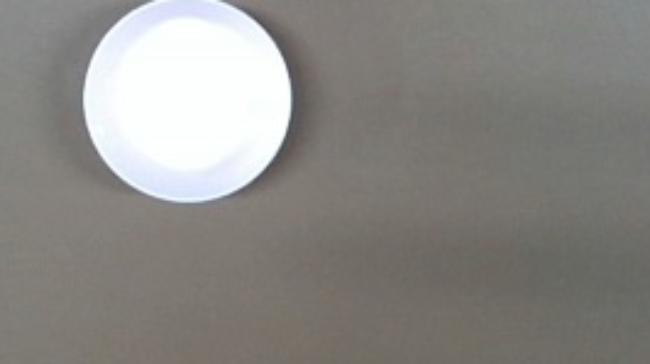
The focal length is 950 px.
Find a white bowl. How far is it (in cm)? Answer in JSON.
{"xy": [189, 81], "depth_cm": 58.1}
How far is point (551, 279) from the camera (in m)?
0.609
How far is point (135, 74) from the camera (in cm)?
57.8
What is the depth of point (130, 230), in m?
0.599
